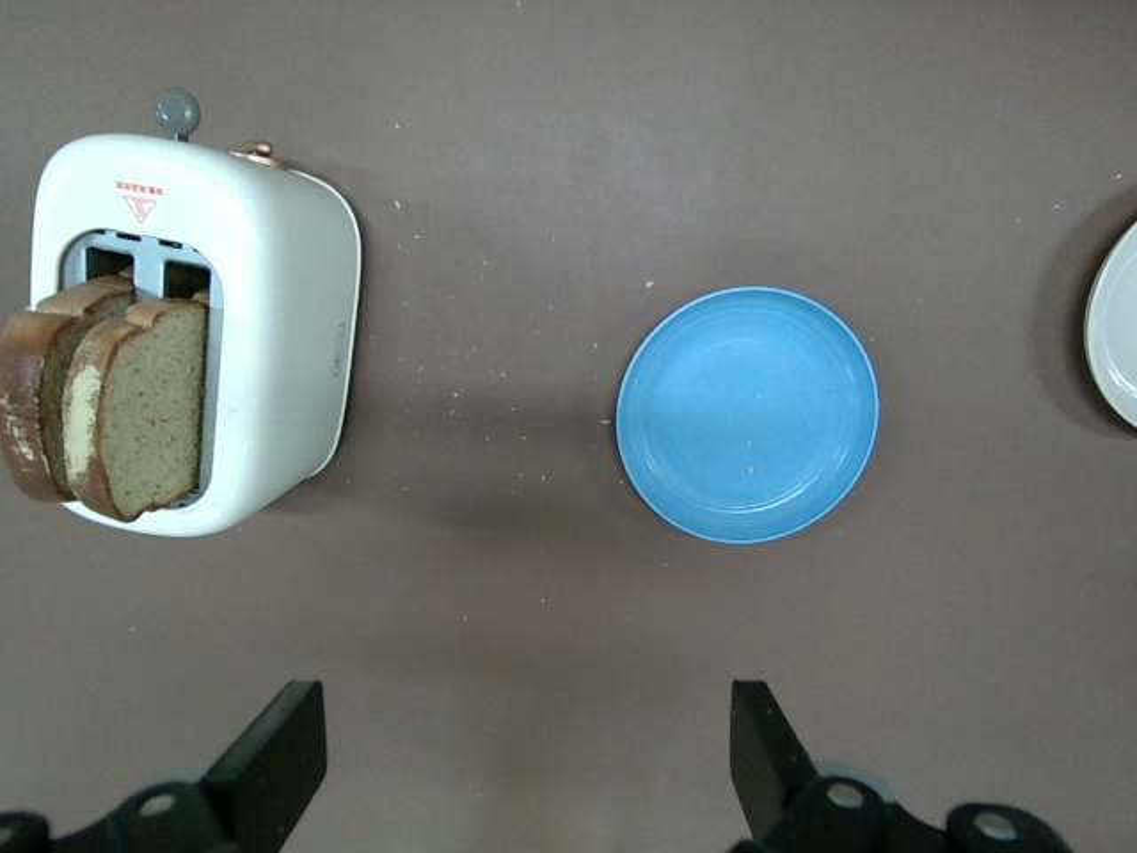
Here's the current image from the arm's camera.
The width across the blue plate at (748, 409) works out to 19.8 centimeters.
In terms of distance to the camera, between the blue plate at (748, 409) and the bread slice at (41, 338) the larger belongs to the blue plate.
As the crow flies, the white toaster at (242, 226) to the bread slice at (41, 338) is 10.7 centimeters.
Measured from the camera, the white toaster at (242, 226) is 36.0 centimeters away.
